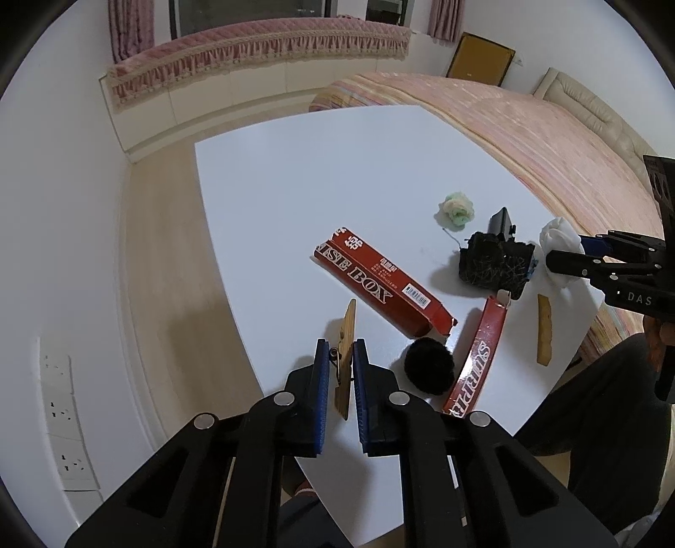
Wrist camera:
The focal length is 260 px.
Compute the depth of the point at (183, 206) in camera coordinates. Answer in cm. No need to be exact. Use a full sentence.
Measured from the camera, the point at (183, 206) is 84 cm away.
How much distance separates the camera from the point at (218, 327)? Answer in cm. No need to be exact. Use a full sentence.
The range from the camera to the point at (218, 327) is 63 cm.
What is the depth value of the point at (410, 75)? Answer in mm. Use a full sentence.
Measured from the camera, the point at (410, 75) is 728 mm away.
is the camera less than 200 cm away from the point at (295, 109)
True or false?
True.
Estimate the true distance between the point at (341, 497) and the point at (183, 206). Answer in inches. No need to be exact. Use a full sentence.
The point at (183, 206) lies at a distance from the point at (341, 497) of about 41 in.
